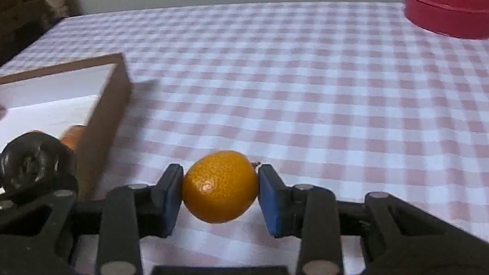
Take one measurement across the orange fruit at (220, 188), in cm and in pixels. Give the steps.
True size ≈ 2.9 cm
Edge pixels: (220, 151), (220, 224)
Apparent size = 224 - 151 = 73 px
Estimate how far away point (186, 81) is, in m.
0.360
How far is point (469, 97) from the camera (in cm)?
24.7
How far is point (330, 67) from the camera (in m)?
0.334
